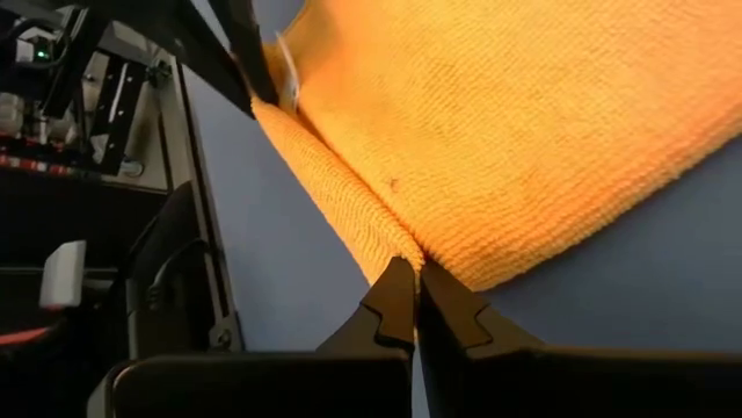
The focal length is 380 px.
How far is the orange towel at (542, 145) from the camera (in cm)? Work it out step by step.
True size ~ 13.9 cm
Endpoints: (274, 145), (720, 145)
Size in the image = 720 - 274 = 446 px
Depth = focal length * true size / size in the image = 380 * 13.9 / 446 = 11.8 cm
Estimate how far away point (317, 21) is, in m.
0.17
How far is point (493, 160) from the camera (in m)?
0.11
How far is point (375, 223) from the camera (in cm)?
11.8
